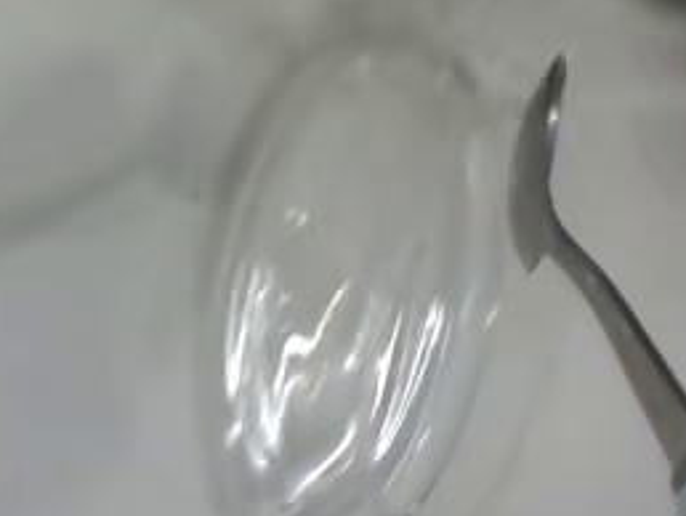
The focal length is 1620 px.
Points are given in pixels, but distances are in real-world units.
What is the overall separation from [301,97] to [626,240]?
16.4 cm

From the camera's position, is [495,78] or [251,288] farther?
[495,78]

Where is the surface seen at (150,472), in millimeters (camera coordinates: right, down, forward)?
(-28, 31, 236)

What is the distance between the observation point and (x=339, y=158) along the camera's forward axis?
26.6cm

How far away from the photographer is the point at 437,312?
31.0cm

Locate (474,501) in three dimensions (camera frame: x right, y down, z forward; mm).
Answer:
(27, 51, 344)

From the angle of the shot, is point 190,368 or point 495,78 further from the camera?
point 495,78

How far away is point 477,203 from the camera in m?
0.316

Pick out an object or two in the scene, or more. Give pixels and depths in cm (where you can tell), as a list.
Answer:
- spoon (607, 312)
- lid (376, 315): 28.7 cm

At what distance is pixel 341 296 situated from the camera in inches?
10.83

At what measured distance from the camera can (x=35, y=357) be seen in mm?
207

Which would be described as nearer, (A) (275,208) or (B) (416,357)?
(A) (275,208)

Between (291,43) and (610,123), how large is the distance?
14.3 centimetres

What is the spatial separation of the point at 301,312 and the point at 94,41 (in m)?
0.074

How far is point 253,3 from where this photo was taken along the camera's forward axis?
236 millimetres

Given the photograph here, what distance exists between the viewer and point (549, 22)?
0.331 metres

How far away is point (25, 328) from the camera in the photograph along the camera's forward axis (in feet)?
0.671

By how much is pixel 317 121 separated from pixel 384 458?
0.245 ft
